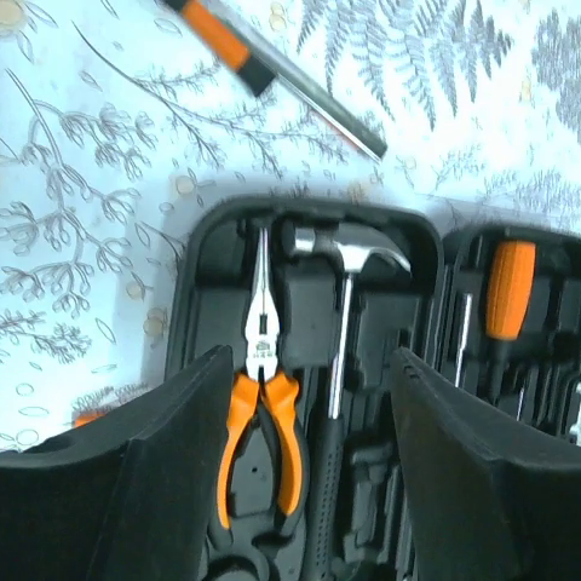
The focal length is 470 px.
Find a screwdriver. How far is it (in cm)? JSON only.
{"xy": [510, 283], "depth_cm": 29.9}
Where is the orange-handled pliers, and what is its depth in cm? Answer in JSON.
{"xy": [263, 327], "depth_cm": 22.8}
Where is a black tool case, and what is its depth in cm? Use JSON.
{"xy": [400, 309], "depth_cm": 26.0}
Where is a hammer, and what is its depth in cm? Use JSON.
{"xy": [349, 245], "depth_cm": 23.9}
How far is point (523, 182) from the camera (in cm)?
32.7
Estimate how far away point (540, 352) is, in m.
0.35
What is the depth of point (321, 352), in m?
0.24
